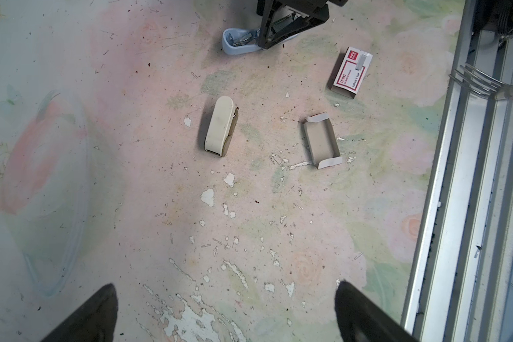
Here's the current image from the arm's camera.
(1) In gripper-forward terms, how far away is the red-and-white box at (357, 59) from the tips, in m? Digits only.
Solution: 0.237
(2) Shift the hand to face the red-and-white box at (357, 59): how much over and up or down, in m? Digits only. Positive means right and up.
Solution: +0.169, +0.072
